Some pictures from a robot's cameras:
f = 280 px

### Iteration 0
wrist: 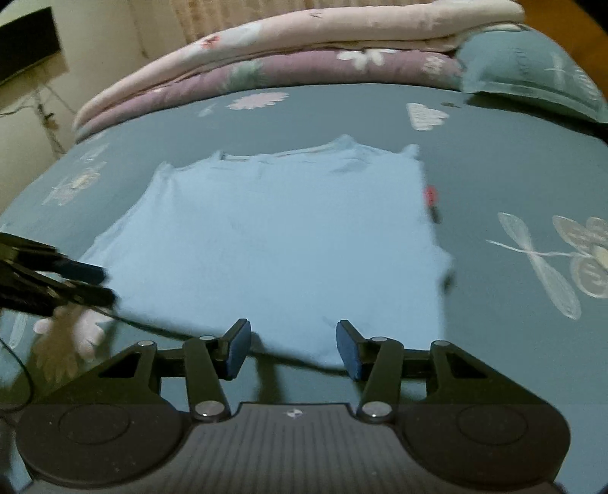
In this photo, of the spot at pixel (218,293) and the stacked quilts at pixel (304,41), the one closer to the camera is the spot at pixel (218,293).
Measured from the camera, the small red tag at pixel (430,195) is 0.231 m away.
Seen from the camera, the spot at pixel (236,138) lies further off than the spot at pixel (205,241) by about 0.177 m.

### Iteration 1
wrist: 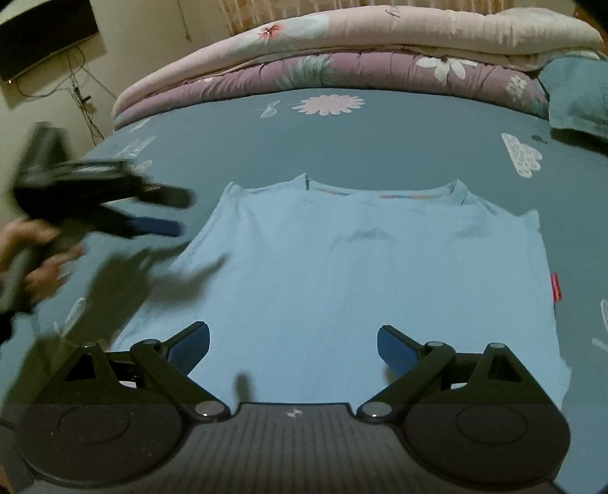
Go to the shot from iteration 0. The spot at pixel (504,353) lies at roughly 0.142 m from the camera.
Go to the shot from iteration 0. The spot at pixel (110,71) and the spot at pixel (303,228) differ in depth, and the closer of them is the spot at pixel (303,228).
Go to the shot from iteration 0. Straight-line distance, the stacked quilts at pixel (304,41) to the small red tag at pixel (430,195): 0.633 m.
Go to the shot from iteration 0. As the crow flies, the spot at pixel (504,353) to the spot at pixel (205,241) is 0.268 m.
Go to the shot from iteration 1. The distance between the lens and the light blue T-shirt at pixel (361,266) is 0.241 m.
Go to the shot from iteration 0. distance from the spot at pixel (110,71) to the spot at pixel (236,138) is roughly 2.125 m
